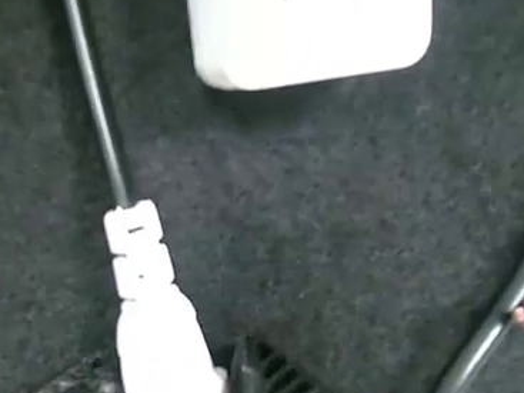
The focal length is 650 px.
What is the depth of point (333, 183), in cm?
11.6
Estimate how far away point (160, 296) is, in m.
0.111
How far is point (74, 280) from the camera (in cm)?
11.1
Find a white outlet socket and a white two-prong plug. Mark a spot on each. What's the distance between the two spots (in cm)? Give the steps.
White outlet socket: pixel (309, 10), depth ≈ 8.4 cm
White two-prong plug: pixel (162, 367), depth ≈ 11.0 cm
Difference in the image plane ≈ 5.4 cm
Depth difference = 11.0 - 8.4 = 2.6 cm
Total distance = sqrt(difference in the image plane^2 + depth difference^2) = sqrt(5.4^2 + 2.6^2) = 6.0 cm
